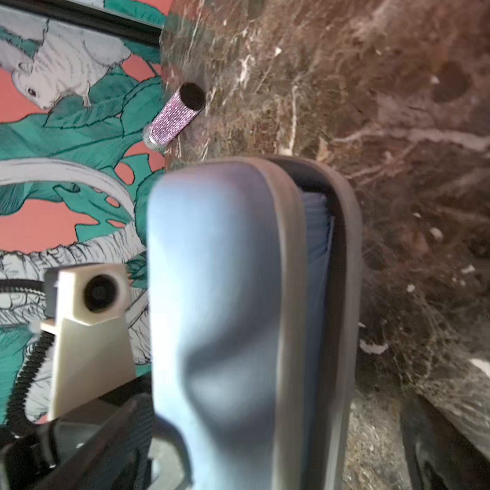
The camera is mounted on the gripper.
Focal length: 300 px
Prompt: Homework: given the wrist camera view, must the robot's hand move up or down to point directly at the glittery microphone?
Response: Camera frame says up.

Prompt: How far does the glittery microphone sit to either side of the jaws?
Response: Should be 11.9 cm left.

Prompt: Along the gripper's pointing direction, how far is the fingertip plane from the glittery microphone?
Response: 35.5 cm in the pointing direction.

